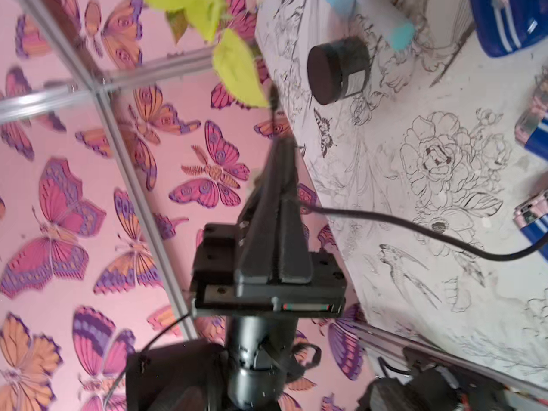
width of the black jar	8.3 cm
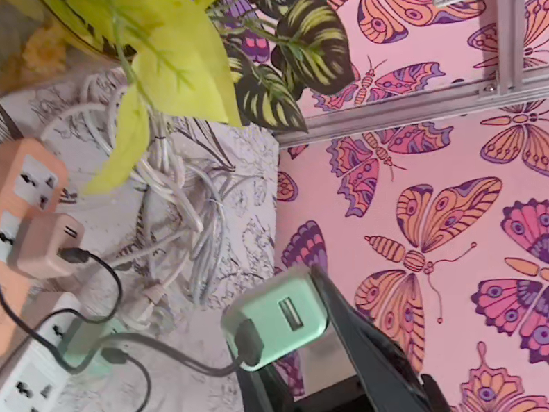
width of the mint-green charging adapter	2.7 cm
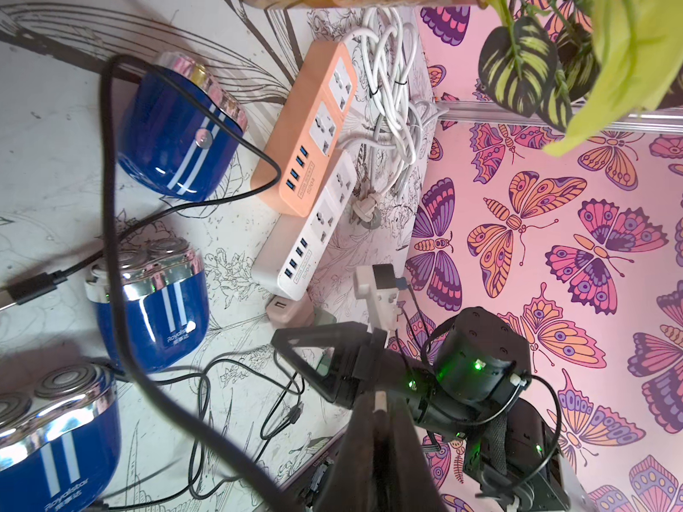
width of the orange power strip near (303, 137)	5.8 cm
